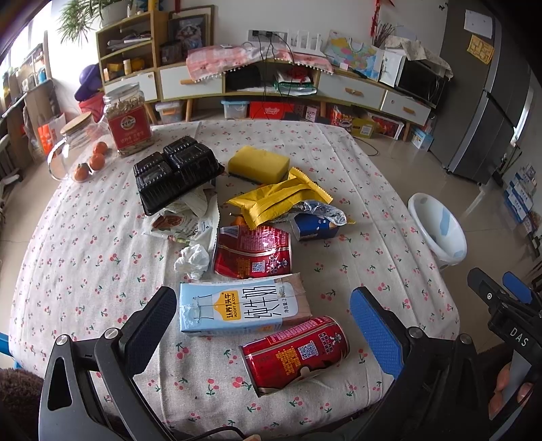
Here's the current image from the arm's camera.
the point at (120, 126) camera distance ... 0.306 meters
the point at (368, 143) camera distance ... 1.199 meters
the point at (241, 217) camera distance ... 0.260 meters
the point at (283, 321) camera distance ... 0.167 meters
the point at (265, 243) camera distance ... 0.220 meters
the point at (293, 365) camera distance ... 0.132 meters
